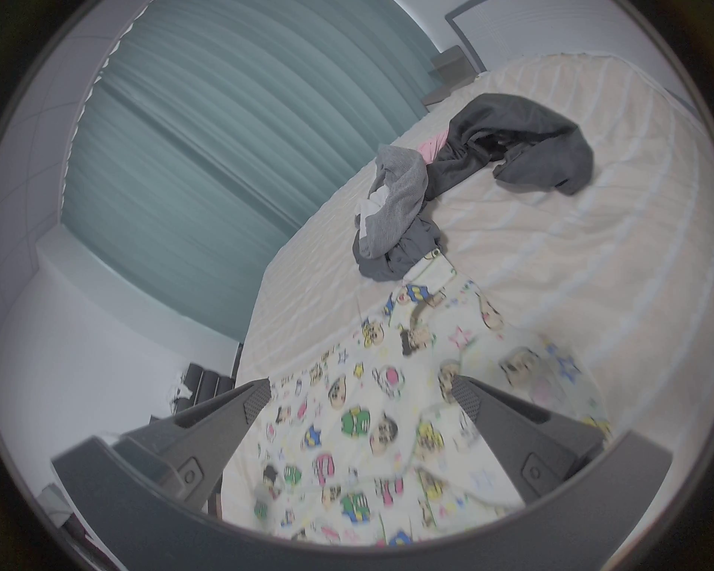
[request] Is the surface at 277,336 nearer to the camera than the surface at 441,426, or the other way round?
[reply] That's the surface at 441,426.
[request] Determine whether the surface at 294,147 is located at a distance greater than 700 mm from the camera. (Y/N)
[reply] Y
[request] Find the distance between the surface at 184,293 and the surface at 277,336.
[reply] Around 1685 mm, point to point.
[request] closest to cam between the surface at 283,212 and the surface at 261,289?
[reply] The surface at 261,289, by the look of it.
